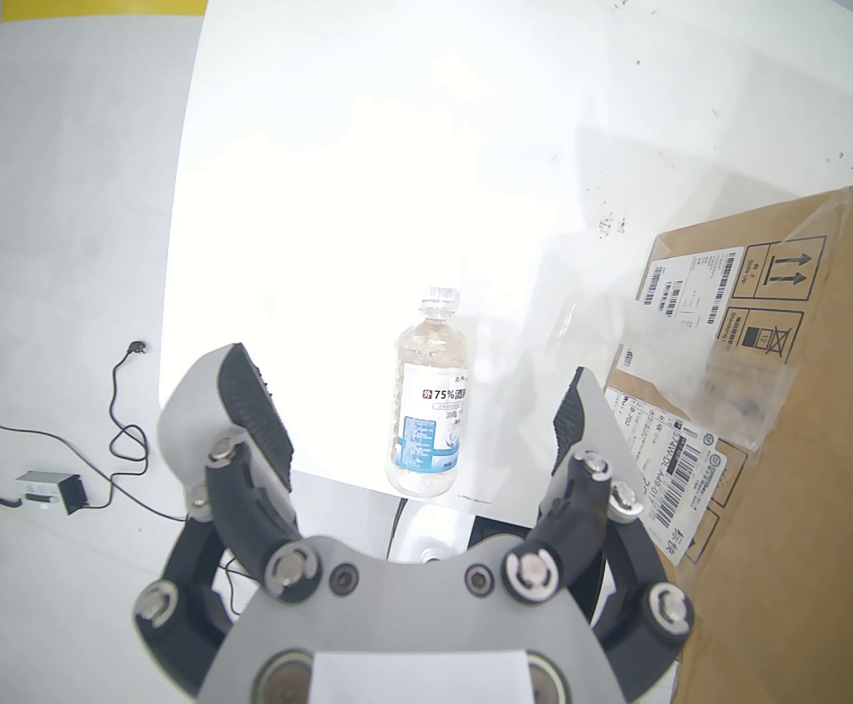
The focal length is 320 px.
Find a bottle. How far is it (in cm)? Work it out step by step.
Location: (430, 385)
Endpoints: (420, 497), (437, 287)
Apparent span = √((437 - 420)² + (497 - 287)²) = 211 px
Real span ≈ 17.8 cm
Depth = focal length × real span / apparent span = 320 × 17.8 / 211 = 27.0 cm
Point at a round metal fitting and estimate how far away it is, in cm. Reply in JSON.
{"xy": [155, 605], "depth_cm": 6.2}
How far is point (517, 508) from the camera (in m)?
0.342
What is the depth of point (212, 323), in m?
0.323
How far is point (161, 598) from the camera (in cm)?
6.3
